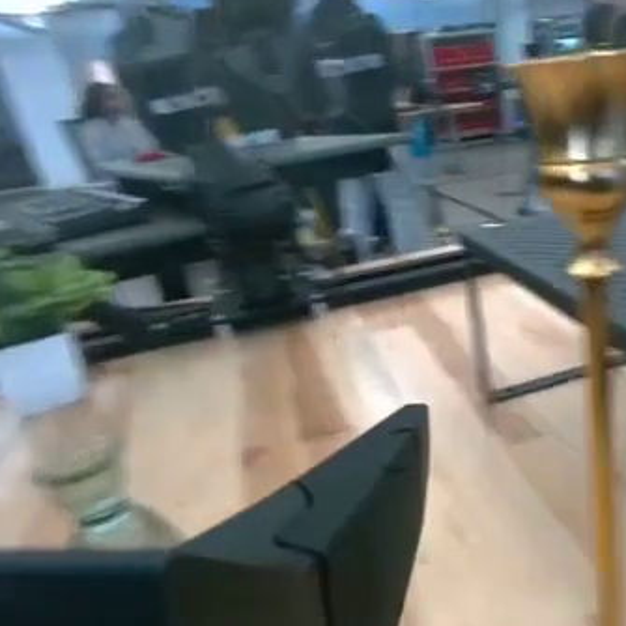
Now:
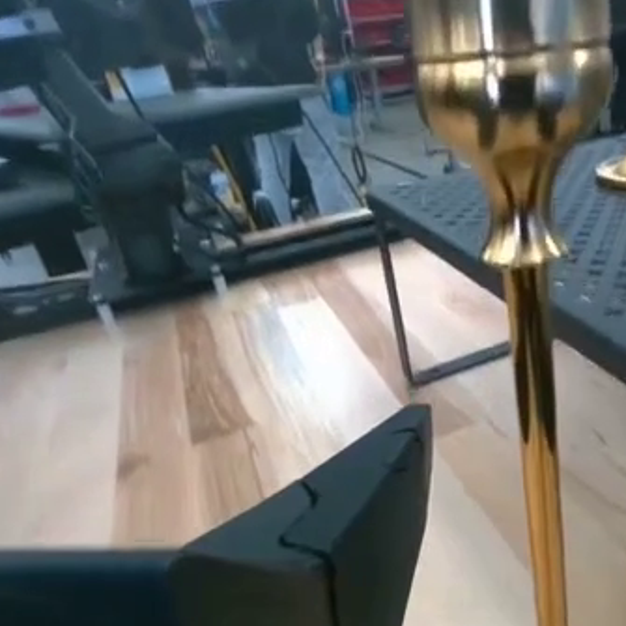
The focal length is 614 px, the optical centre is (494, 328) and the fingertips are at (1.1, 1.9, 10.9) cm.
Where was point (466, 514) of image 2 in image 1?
[537, 518]
